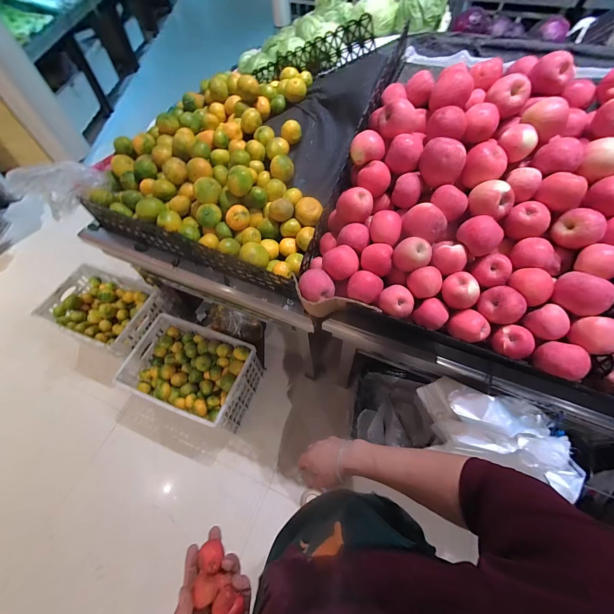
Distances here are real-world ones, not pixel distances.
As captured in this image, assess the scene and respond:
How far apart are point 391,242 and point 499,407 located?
0.430 meters

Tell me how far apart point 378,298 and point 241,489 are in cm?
109.4

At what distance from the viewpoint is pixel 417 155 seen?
0.631 m

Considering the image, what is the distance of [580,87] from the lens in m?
0.631

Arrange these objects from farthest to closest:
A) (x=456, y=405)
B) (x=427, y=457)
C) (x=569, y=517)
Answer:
1. (x=456, y=405)
2. (x=427, y=457)
3. (x=569, y=517)

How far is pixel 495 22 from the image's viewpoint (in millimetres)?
1134

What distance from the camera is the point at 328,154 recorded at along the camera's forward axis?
2.731ft

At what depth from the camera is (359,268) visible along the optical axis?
2.156ft

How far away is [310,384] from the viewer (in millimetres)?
1452

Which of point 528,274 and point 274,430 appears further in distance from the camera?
point 274,430

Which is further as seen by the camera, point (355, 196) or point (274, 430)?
point (274, 430)

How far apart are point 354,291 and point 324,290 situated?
2.66 inches

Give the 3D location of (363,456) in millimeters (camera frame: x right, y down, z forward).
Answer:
(86, 227, 428)

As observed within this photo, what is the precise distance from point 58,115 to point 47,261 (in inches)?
44.85

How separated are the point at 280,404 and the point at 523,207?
1242 mm

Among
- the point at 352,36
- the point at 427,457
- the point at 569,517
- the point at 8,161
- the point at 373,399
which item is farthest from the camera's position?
the point at 8,161

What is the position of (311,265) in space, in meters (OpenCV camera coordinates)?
(0.013, -0.108, 0.739)

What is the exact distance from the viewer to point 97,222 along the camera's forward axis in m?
0.966

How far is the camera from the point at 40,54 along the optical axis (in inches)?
69.01

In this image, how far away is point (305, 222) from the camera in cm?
77.2

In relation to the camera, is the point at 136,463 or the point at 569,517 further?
the point at 136,463

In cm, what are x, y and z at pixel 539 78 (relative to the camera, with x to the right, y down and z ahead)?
(52.9, -52.1, 64.1)

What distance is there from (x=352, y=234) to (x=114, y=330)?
1386mm
